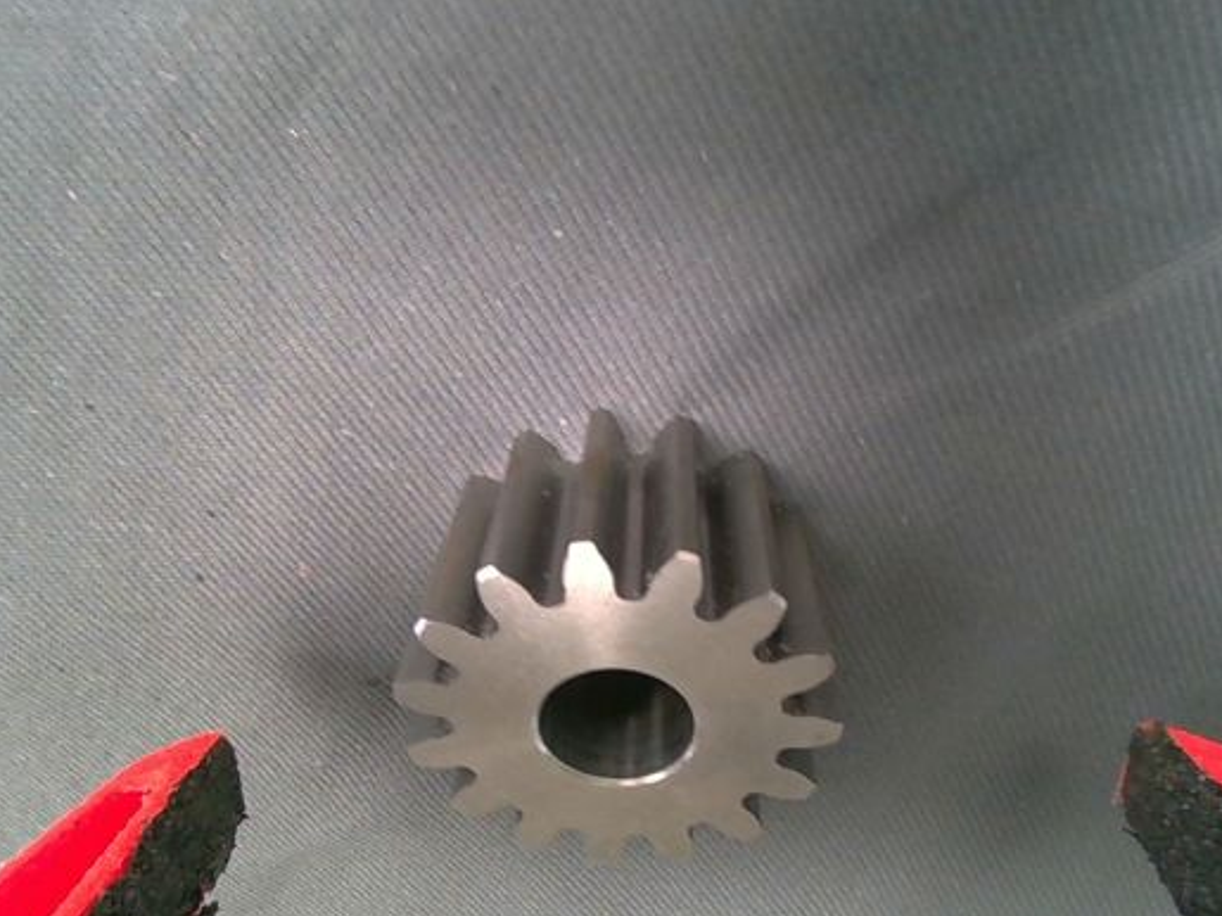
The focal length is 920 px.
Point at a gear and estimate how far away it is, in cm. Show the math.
Location: (615, 651)
Endpoints: (394, 690), (815, 593)
Size in the image = √((815 − 394)² + (690 − 593)²) = 432 px
Actual size ≈ 4.0 cm
Distance = focal length × actual size / size in the image = 920 × 4.0 / 432 = 8.5 cm
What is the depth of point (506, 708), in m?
0.084
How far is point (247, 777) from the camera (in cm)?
12.6
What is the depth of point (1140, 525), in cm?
9.8
